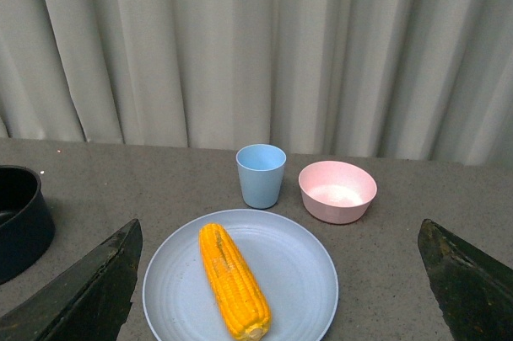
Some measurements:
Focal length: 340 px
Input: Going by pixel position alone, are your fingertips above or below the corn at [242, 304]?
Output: The fingertips appear above the corn at [242, 304] in the image.
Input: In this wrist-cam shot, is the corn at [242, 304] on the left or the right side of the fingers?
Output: Left.
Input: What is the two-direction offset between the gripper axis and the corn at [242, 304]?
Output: You'd move 12 millimeters left and 229 millimeters down.
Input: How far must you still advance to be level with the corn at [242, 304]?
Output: Close to 137 millimeters.
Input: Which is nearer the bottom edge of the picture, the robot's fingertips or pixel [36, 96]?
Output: The robot's fingertips are closer to the bottom edge than pixel [36, 96].
